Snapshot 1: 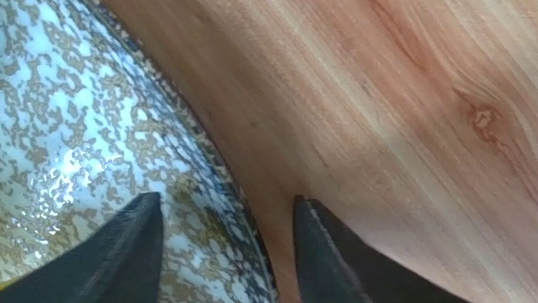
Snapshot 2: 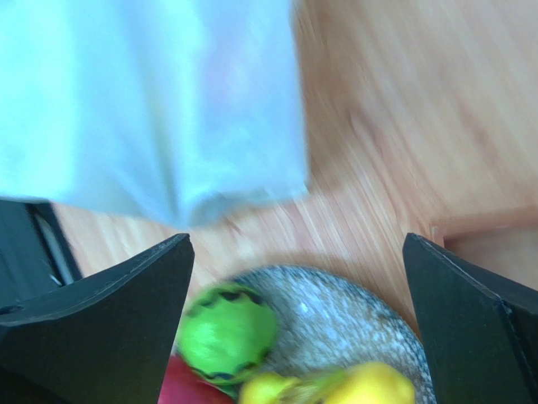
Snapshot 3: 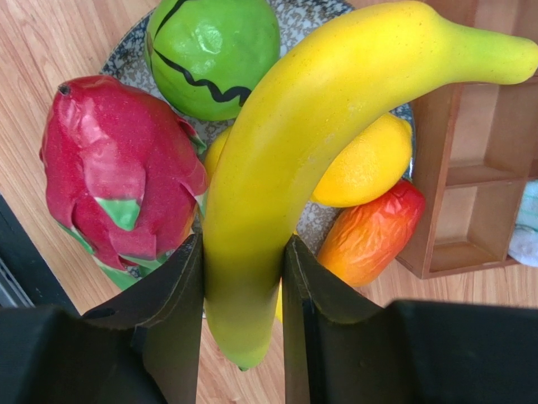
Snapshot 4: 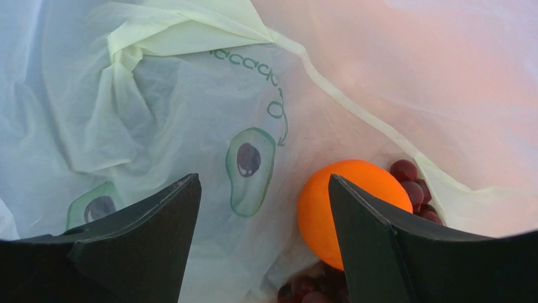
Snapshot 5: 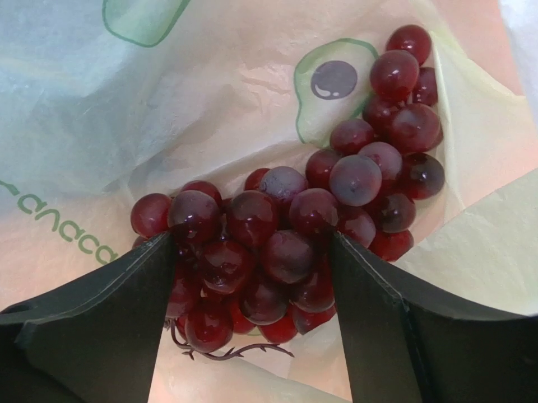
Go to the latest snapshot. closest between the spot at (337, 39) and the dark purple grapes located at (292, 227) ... The dark purple grapes located at (292, 227).
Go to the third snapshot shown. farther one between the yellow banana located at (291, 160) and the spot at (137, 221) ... The spot at (137, 221).
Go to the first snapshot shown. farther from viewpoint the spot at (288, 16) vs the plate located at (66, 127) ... The plate located at (66, 127).
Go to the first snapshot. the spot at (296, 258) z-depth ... 15.1cm.
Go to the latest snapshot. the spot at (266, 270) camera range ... 14.6cm.
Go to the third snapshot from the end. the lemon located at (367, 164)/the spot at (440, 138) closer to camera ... The lemon located at (367, 164).
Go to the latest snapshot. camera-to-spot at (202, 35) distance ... 17.1cm.
